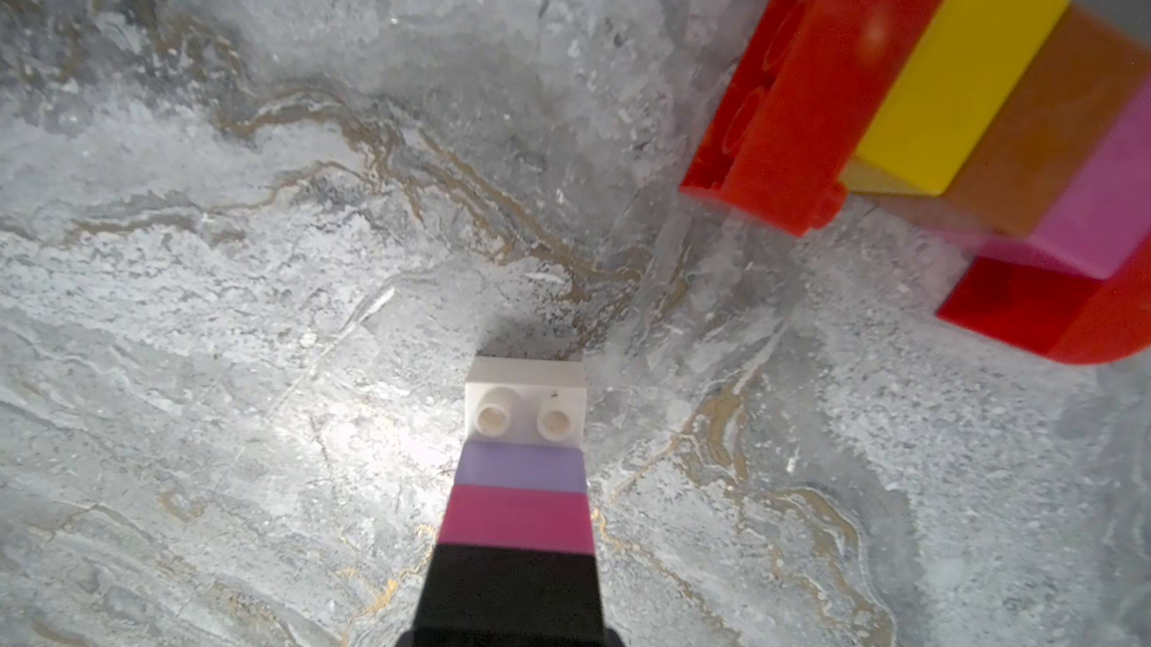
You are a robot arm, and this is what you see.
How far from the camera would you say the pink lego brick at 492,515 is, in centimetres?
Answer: 10.4
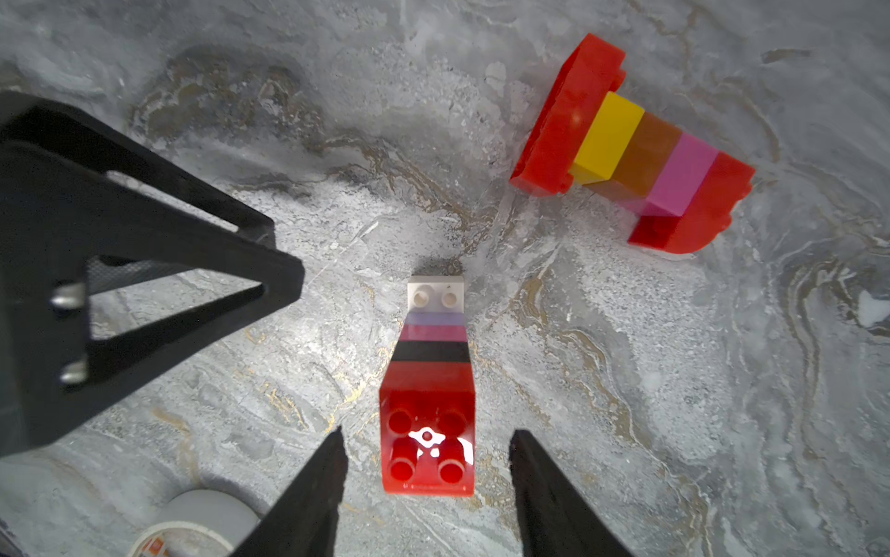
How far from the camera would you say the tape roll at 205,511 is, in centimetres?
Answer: 21.1
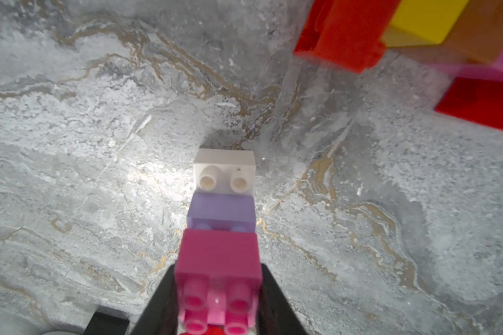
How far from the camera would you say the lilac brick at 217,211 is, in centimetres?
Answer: 10.1
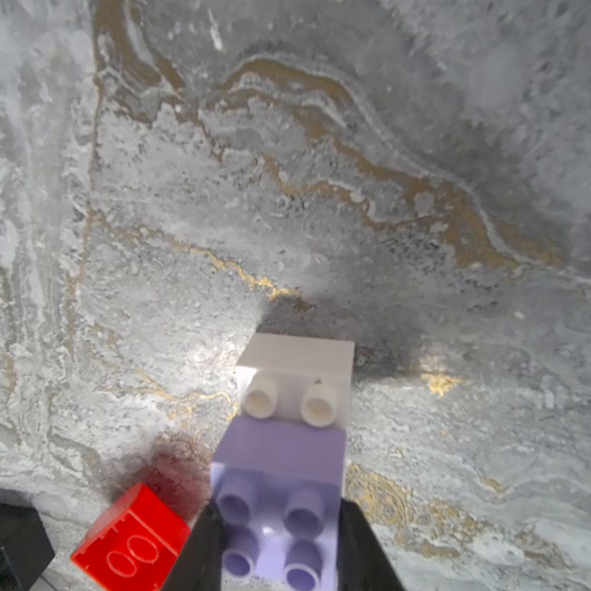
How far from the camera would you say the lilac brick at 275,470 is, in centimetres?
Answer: 8.7
